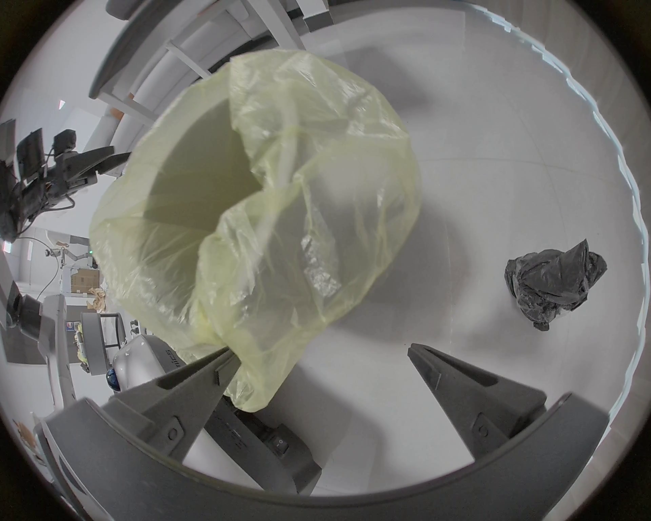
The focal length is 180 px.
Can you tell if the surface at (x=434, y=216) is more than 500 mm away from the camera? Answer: no
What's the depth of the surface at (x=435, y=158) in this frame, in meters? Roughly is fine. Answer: Somewhere near 0.26 m.
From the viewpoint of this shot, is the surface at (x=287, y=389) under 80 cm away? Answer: yes
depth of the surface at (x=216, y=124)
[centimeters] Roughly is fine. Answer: 13 cm, roughly.
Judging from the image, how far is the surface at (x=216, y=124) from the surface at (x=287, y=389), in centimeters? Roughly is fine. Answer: Straight line: 45 cm.
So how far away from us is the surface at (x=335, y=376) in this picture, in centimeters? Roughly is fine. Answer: Maybe 29 cm.
